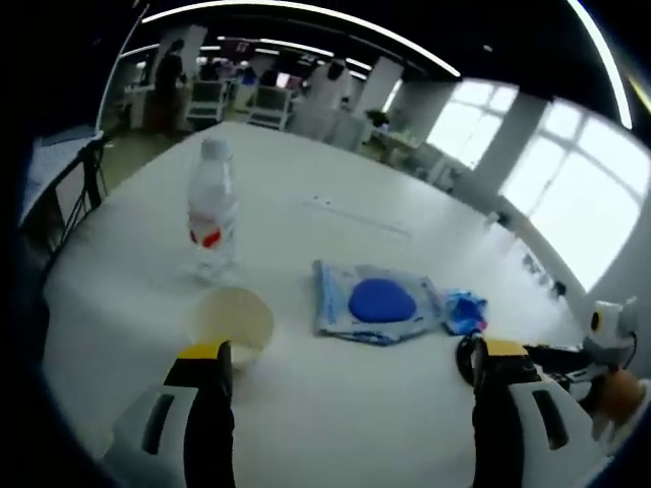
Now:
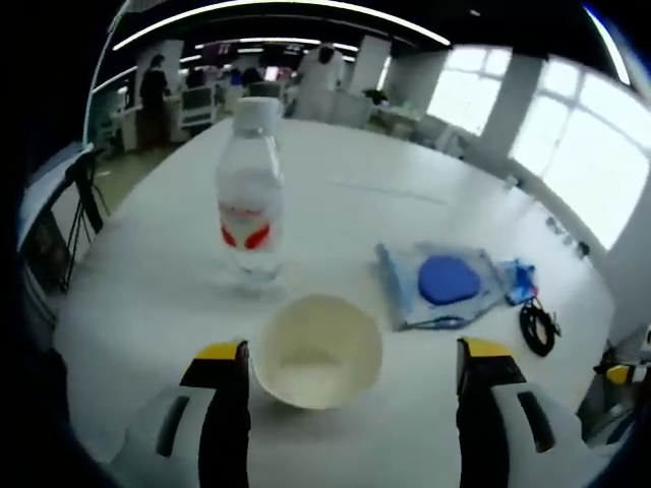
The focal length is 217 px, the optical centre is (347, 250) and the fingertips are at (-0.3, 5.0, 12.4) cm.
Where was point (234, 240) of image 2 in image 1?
[195, 238]
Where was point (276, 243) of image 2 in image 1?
[225, 246]
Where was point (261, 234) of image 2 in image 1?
[214, 237]
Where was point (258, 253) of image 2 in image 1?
[212, 252]
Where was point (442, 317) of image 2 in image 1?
[363, 332]
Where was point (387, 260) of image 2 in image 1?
[321, 275]
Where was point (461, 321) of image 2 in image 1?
[384, 340]
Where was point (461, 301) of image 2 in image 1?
[389, 322]
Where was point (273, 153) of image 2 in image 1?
[227, 176]
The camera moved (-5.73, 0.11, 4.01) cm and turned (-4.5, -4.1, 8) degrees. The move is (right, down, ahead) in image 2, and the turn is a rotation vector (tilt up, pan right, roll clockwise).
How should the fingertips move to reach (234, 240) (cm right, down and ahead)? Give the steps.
Match in image 1: (195, 238)
Lens distortion: too large to triangulate
Estimated depth ≈ 15.4 cm
Right of the camera ≈ -8.9 cm
Down from the camera ≈ -0.8 cm
Offset = (right, down, depth) − fingertips = (-8.9, -0.8, 15.4) − (-0.3, 5.0, 12.4) = (-8.6, -5.8, 3.0) cm
Between the fingers? no
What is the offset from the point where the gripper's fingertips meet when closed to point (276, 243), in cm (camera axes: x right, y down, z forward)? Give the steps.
Match in image 1: (225, 246)
Lens distortion: too large to triangulate
Estimated depth ≈ 17.7 cm
Right of the camera ≈ -6.1 cm
Down from the camera ≈ -0.6 cm
Offset = (right, down, depth) − fingertips = (-6.1, -0.6, 17.7) − (-0.3, 5.0, 12.4) = (-5.8, -5.6, 5.3) cm
Between the fingers? no
